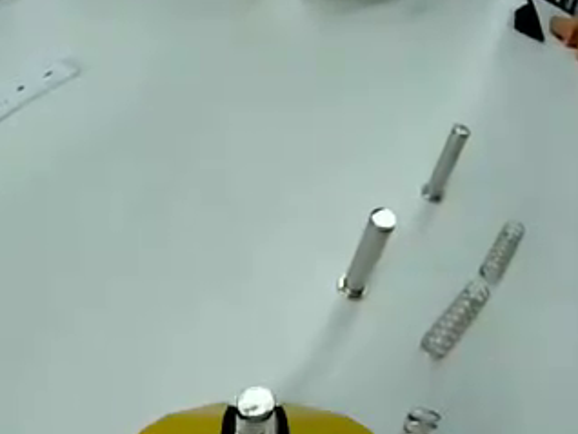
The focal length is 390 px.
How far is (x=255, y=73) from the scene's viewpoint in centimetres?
34.4

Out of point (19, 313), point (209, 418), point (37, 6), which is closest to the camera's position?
point (209, 418)

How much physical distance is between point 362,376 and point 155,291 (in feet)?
0.370

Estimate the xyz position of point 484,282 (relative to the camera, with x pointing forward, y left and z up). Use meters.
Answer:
(0.210, -0.119, -0.037)

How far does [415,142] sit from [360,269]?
6.29 inches

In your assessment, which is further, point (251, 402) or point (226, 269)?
point (226, 269)

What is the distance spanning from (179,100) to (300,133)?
107 millimetres

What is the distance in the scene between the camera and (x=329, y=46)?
40.3 centimetres

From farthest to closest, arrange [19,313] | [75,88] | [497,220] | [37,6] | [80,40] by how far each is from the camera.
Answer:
[37,6], [80,40], [75,88], [497,220], [19,313]

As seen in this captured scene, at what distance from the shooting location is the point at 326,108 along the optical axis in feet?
1.028

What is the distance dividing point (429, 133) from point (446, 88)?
0.104 m

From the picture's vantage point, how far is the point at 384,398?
6.44 inches

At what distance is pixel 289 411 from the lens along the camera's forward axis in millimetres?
99

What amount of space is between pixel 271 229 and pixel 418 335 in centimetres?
10.2

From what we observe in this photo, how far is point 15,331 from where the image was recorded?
0.523 ft

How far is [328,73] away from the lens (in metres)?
0.358

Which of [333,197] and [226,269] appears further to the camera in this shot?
[333,197]

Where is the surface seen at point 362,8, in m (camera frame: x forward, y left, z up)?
(0.525, -0.120, 0.321)

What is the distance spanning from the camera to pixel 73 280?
0.607ft

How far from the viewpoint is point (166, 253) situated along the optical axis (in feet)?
0.669

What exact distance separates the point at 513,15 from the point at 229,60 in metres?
0.808

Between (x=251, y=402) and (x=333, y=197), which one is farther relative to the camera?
(x=333, y=197)

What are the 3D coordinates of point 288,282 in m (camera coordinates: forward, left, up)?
(0.201, 0.000, -0.034)
